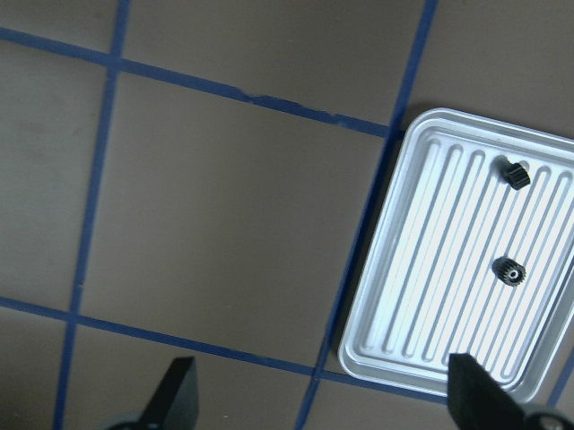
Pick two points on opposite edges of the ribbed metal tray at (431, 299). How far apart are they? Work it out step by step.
Actual size ~ 26.4 cm
Edge pixels: (440, 393), (509, 125)
Size in the image = sqrt((509 - 440)**2 + (393 - 125)**2) = 277 px
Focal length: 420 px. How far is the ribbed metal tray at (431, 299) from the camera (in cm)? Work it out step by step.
Depth = focal length * actual size / size in the image = 420 * 26.4 / 277 = 40.0 cm
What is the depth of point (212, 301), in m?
0.390
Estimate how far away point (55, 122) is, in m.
0.351
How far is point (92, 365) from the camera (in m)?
0.407
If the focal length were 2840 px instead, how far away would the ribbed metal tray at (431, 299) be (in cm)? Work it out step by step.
Depth = focal length * actual size / size in the image = 2840 * 26.4 / 277 = 270.7 cm
